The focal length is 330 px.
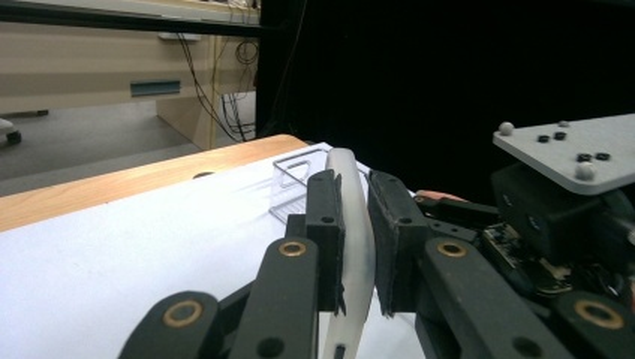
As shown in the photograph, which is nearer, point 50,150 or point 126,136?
point 50,150

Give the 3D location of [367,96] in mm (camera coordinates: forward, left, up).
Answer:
(1266, -192, 323)

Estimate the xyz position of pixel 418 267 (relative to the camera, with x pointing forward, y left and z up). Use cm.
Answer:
(7.8, -2.4, -2.1)

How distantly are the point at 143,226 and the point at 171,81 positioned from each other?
4.056ft

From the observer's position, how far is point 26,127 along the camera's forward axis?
5.274 ft

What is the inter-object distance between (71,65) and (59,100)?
0.140 meters

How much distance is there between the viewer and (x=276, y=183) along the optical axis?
0.412m

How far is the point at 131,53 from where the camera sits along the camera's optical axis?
124.6cm

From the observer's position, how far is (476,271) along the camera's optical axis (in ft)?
0.207

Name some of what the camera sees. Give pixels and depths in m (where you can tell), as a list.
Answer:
- clear tray (295, 175)
- thin case (349, 169): 0.125 m

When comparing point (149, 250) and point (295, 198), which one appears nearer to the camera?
point (149, 250)

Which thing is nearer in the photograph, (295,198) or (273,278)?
(273,278)

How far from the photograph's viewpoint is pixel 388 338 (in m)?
0.306

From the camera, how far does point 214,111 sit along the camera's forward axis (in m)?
1.646

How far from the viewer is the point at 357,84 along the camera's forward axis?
1.295 m

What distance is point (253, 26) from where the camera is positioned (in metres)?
1.223

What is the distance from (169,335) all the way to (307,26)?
1.406m

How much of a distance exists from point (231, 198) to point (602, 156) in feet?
1.297
